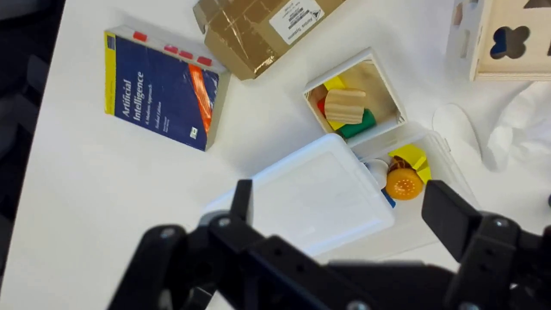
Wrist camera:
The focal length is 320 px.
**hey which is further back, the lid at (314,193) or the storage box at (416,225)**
the storage box

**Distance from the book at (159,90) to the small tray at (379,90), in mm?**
423 millimeters or so.

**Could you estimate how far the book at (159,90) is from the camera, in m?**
0.630 meters or so.

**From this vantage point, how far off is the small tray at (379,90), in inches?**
Somewhere near 22.1 inches.

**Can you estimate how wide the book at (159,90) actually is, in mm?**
About 246 millimeters.

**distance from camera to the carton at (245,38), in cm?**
That's 52.2 centimeters.

